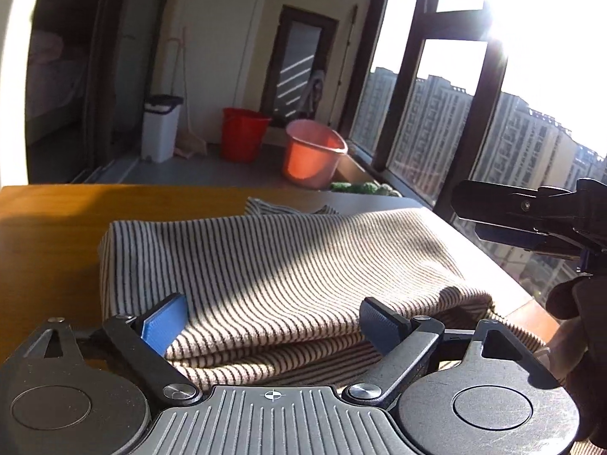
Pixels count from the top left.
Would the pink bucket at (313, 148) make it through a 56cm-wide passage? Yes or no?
yes
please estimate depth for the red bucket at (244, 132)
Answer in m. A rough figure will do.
1.98m
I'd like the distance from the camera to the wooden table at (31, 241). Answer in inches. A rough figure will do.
8in
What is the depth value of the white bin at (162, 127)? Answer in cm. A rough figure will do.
166cm
